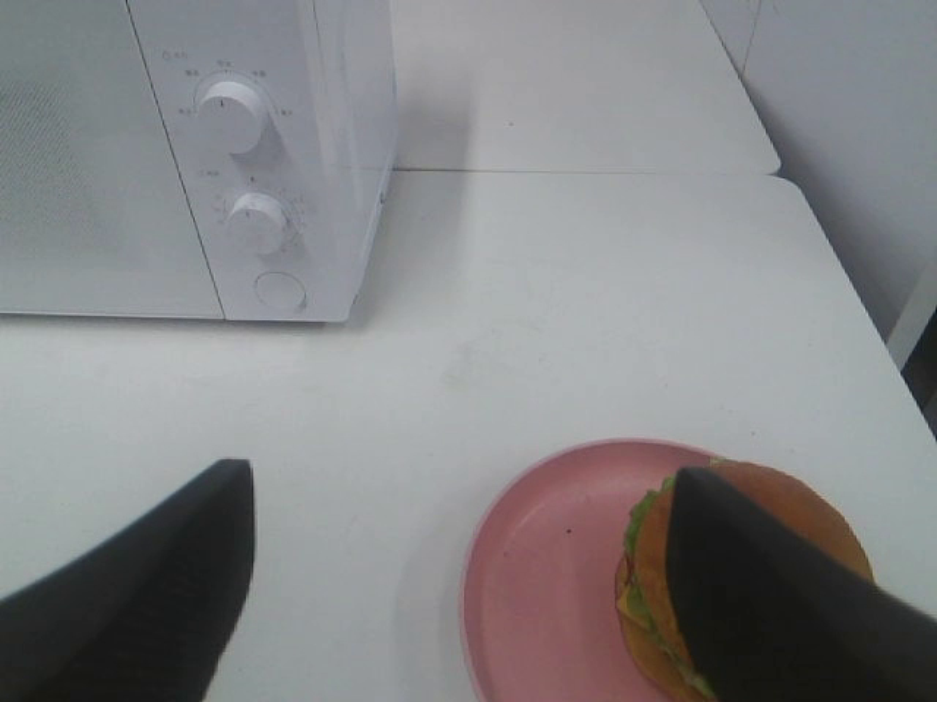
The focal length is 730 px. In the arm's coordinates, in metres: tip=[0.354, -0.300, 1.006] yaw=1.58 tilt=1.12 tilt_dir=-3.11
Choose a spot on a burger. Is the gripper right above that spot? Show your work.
Burger: at (803, 505)
Spot straight below the gripper: below the picture
Offset right in the picture ≈ 0.140 m
Offset up in the picture ≈ 0.100 m
Picture right, in the arm's axes = (cos(yaw), sin(yaw)) = (cos(1.58), sin(1.58)) = (-0.009, 1.000)
Picture up, in the arm's axes = (-sin(yaw), cos(yaw)) = (-1.000, -0.009)
Move = offset right · picture right + offset up · picture up = 0.140 · (-0.009, 1.000) + 0.100 · (-1.000, -0.009) = (-0.101, 0.139) m
New position = tip + move = (0.354, -0.300) + (-0.101, 0.139) = (0.253, -0.161) m
Distance to move = √((-0.101)² + 0.139²) = 0.172 m
Lined up (within 0.02 m)? 0.172 ≥ 0.02, so no
